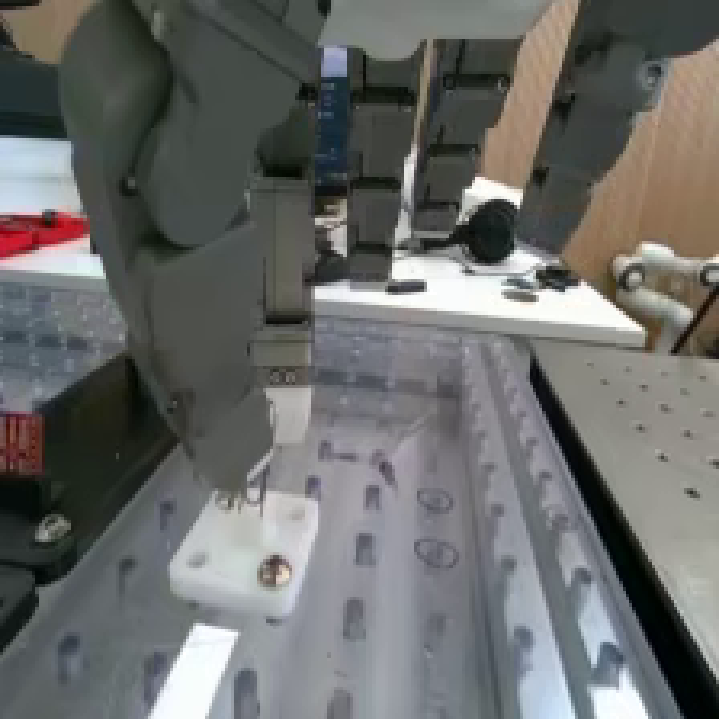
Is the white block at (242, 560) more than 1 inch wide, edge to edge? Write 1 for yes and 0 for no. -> 1
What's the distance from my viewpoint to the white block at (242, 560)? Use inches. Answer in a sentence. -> The depth of the white block at (242, 560) is 5.3 inches.
